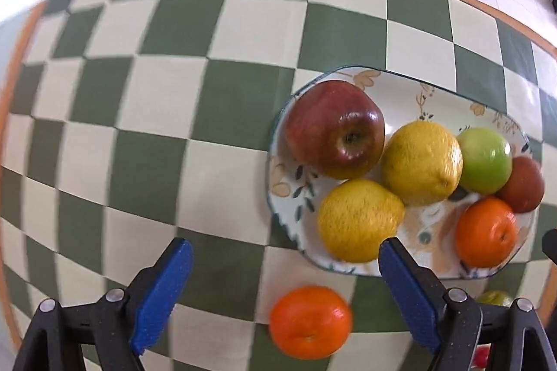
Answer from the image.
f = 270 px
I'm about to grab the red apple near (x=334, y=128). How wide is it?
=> For the red apple near (x=334, y=128), the width is 6.3 cm.
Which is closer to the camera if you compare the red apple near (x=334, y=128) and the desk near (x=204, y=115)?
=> Of the red apple near (x=334, y=128) and the desk near (x=204, y=115), the one in front from the camera's view is the red apple.
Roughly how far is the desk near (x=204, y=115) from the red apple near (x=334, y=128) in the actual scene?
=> As the crow flies, the desk near (x=204, y=115) to the red apple near (x=334, y=128) is 12.0 cm.
